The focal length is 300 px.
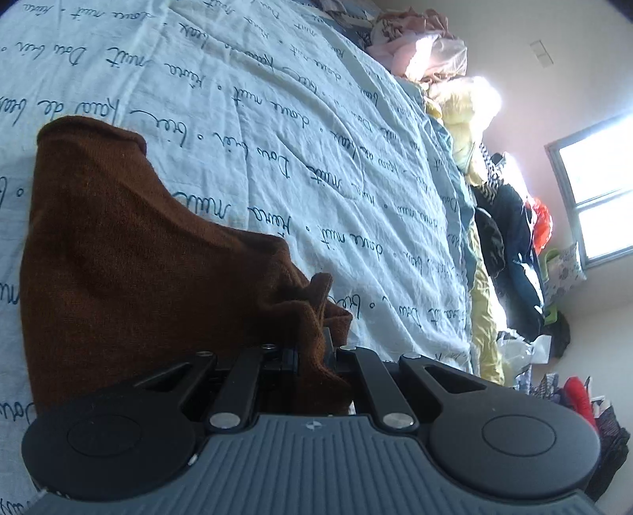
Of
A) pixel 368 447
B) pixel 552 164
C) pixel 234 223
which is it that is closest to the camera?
pixel 368 447

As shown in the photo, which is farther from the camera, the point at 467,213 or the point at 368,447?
the point at 467,213

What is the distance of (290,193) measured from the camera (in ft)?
0.850

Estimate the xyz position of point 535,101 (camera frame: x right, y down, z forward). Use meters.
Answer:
(1.425, -1.044, 1.241)

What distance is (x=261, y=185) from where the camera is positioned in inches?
9.35

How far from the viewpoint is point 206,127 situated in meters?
0.215

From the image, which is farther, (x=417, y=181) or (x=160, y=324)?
(x=417, y=181)

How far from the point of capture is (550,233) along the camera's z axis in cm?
105.5

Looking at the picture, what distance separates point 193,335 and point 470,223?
0.533 m

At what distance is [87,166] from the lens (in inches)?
4.86

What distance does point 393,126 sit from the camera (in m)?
0.409

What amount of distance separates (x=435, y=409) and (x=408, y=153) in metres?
0.423

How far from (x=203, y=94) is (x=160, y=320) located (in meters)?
0.197

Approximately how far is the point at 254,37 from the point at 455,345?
0.455 metres

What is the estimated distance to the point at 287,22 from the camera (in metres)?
0.308

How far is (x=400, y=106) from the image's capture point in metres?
0.425

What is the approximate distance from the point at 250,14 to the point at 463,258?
50.3 cm

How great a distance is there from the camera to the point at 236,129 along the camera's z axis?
236 mm

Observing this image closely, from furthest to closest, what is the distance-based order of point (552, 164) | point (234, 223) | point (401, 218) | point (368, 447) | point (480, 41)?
point (552, 164) > point (480, 41) > point (401, 218) > point (234, 223) > point (368, 447)

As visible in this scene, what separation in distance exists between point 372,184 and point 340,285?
154 millimetres

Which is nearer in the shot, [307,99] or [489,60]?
[307,99]

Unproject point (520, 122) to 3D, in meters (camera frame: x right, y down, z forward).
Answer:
(1.358, -0.932, 1.391)

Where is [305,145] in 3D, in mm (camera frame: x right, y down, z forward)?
(-6, -122, 285)
